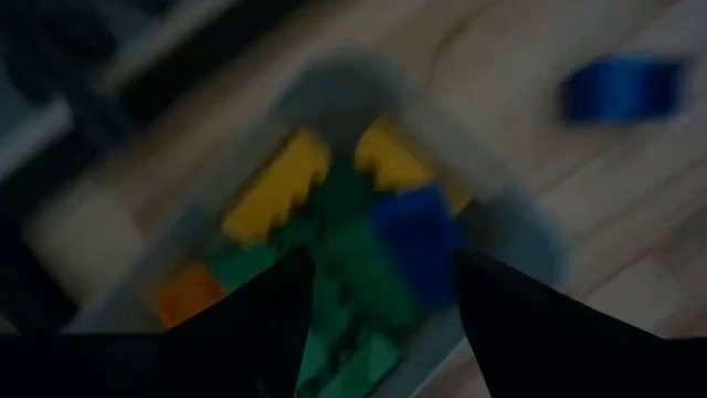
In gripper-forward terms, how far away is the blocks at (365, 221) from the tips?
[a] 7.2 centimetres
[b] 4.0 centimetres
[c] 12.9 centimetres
a

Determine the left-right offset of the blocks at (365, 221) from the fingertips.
0.6 centimetres to the left

